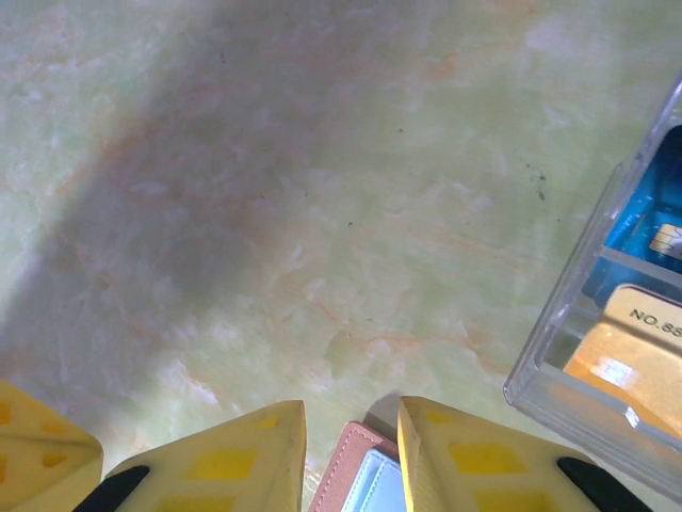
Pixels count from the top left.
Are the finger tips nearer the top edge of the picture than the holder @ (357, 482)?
Yes.
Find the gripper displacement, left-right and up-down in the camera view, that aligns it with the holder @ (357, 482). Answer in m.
You'd go 0.003 metres right and 0.070 metres down.
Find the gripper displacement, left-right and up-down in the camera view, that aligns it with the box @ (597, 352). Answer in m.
You'd go 0.068 metres right and 0.001 metres up.
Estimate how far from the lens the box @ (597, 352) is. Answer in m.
Roughly 0.113 metres from the viewpoint.
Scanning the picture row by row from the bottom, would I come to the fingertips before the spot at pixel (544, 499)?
No.
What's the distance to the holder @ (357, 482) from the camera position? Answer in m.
0.155 metres.
